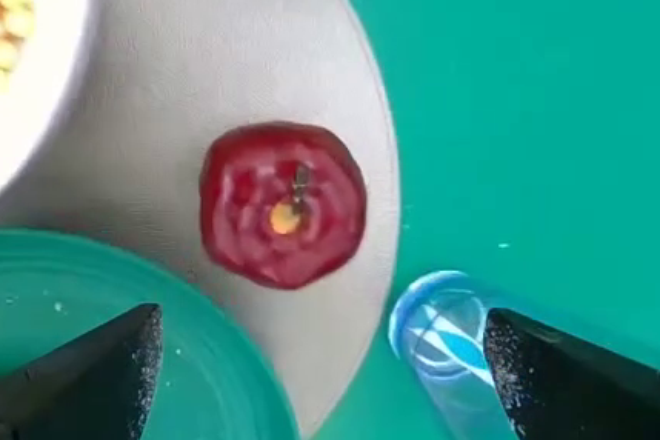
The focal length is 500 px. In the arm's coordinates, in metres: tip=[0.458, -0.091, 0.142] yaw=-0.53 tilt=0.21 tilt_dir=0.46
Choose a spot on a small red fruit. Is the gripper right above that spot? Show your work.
Small red fruit: pixel (286, 206)
Going straight down, the gripper lands at: (293, 271)
Offset right in the image ≈ -0.003 m
Offset up in the image ≈ 0.021 m
Image right, in the arm's axes = (cos(yaw), sin(yaw)) = (cos(-0.53), sin(-0.53)) = (0.863, -0.506)
Image up, in the arm's axes = (-sin(yaw), cos(yaw)) = (0.506, 0.863)
Move = offset right × image right + offset up × image up = -0.003 × (0.863, -0.506) + 0.021 × (0.506, 0.863) = (0.008, 0.020) m
Goal = tip + move = (0.458, -0.091) + (0.008, 0.020) = (0.466, -0.071) m
Length of the move = √(0.008² + 0.020²) = 0.022 m
Lined up (within 0.02 m)? 0.022 ≥ 0.02, so no
